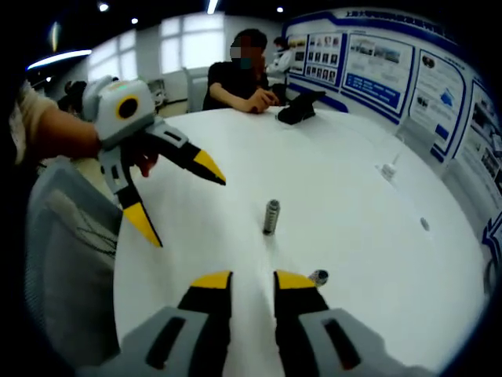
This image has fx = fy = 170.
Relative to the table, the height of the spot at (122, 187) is 9.7 cm.
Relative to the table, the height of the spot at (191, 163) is 8.5 cm.
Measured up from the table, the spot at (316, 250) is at 0.0 cm.
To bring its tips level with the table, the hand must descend 5.5 cm.
